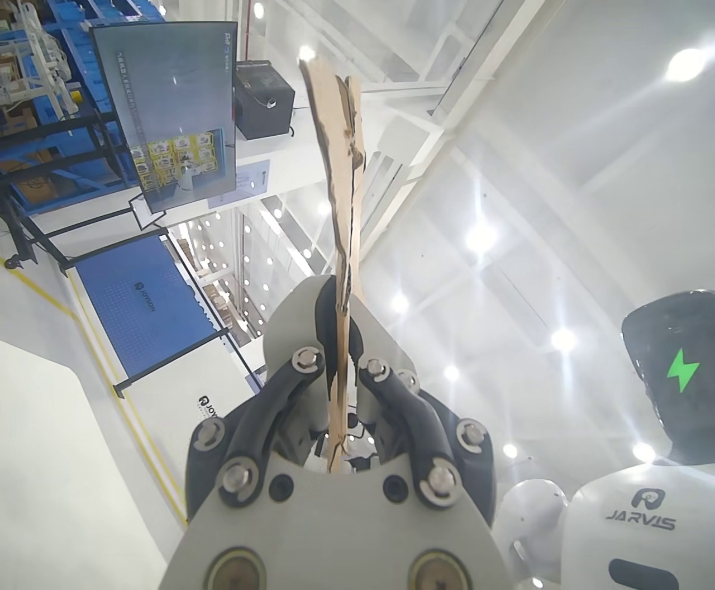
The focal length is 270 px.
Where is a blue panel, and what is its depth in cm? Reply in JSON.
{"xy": [144, 303], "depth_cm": 281.4}
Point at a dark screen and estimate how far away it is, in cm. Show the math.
Pixel: (168, 111)
Edge pixels: (118, 117), (234, 116)
Apparent size = √((234 - 118)² + (117 - 116)²) = 116 px
Actual size ≈ 76.7 cm
Distance = focal length × actual size / apparent size = 270 × 76.7 / 116 = 178.5 cm
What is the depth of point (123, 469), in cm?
178.9
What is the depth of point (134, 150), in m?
1.757
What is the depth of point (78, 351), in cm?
209.9
